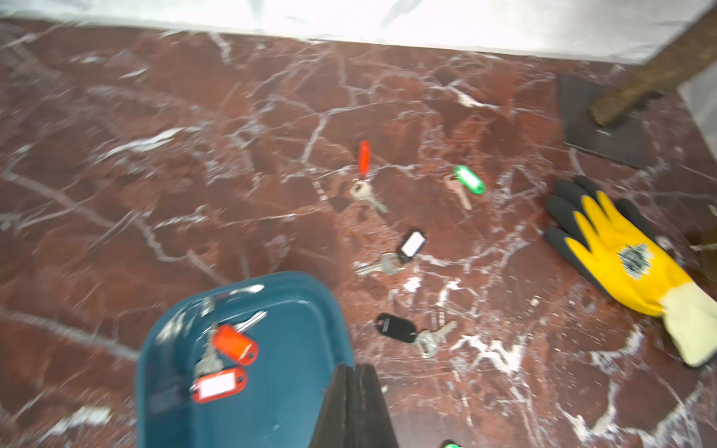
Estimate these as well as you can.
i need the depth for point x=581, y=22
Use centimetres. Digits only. 48.7
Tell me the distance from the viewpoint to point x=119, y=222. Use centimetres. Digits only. 30.2
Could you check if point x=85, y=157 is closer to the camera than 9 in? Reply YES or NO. NO
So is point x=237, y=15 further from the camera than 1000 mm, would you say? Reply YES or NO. NO
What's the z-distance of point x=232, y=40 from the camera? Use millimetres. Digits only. 411
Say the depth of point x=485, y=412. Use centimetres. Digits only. 29.2
